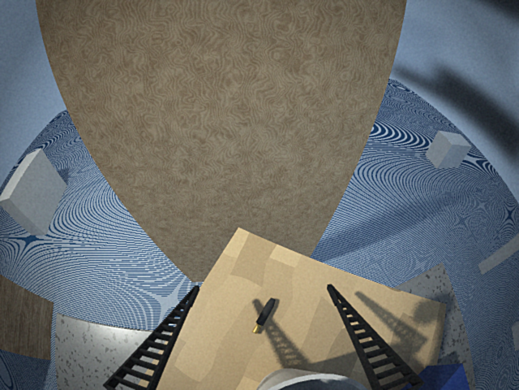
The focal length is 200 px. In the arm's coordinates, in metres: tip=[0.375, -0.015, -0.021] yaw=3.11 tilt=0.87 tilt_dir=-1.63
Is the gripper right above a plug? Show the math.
Plug: at (263, 314)
Going straight down, the gripper lands at: (261, 301)
Gap right in the picture ≈ 0.002 m
Gap up in the picture ≈ -0.016 m
Picture right, in the arm's axes = (cos(yaw), sin(yaw)) = (cos(3.11), sin(3.11)) = (-1.000, 0.032)
Picture up, in the arm's axes = (-sin(yaw), cos(yaw)) = (-0.032, -1.000)
Move = gap right × picture right + gap up × picture up = 0.002 × (-1.000, 0.032) + (-0.016) × (-0.032, -1.000) = (-0.001, 0.016) m
New position = tip + move = (0.375, -0.015) + (-0.001, 0.016) = (0.374, 0.001) m
Distance to move = √((-0.001)² + 0.016²) = 0.016 m
Lined up (within 0.02 m)? 0.016 < 0.02, so yes
